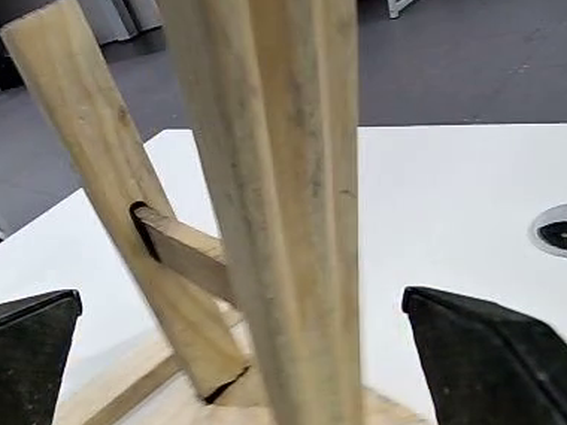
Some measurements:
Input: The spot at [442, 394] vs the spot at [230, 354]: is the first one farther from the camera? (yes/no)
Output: No.
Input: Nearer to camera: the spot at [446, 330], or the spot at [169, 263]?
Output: spot at [446, 330]
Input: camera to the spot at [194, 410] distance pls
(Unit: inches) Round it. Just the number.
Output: 10
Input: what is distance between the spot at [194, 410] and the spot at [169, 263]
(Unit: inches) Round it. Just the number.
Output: 4
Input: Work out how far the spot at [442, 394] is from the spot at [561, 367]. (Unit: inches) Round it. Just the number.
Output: 1
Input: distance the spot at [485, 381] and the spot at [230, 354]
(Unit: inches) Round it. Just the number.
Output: 8
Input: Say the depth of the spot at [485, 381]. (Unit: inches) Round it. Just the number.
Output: 3
